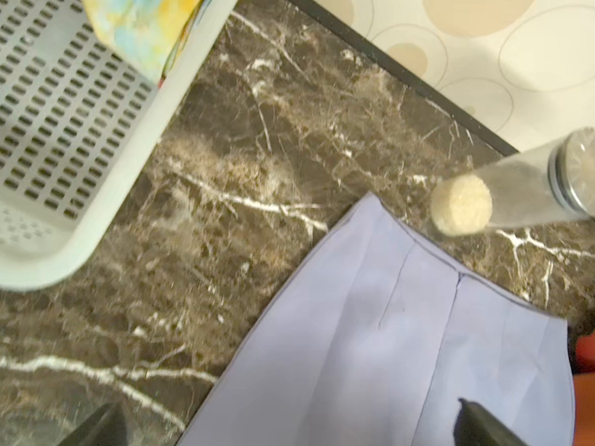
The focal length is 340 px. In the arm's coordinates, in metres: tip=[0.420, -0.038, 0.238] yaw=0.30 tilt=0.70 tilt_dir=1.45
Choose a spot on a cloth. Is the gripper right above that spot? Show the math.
Cloth: at (315, 444)
Going straight down, the gripper lands at: (208, 331)
Error right in the picture ~ 0.105 m
Error up in the picture ~ -0.104 m
Picture right, in the arm's axes = (cos(yaw), sin(yaw)) = (cos(0.30), sin(0.30)) = (0.955, 0.296)
Picture up, in the arm's axes = (-sin(yaw), cos(yaw)) = (-0.296, 0.955)
Move = error right * picture right + error up * picture up = 0.105 * (0.955, 0.296) + (-0.104) * (-0.296, 0.955) = (0.131, -0.068) m
New position = tip + move = (0.420, -0.038) + (0.131, -0.068) = (0.551, -0.106) m
Distance to move = sqrt(0.131**2 + (-0.068)**2) = 0.148 m
Lined up (within 0.02 m)? 0.148 >= 0.02, so no
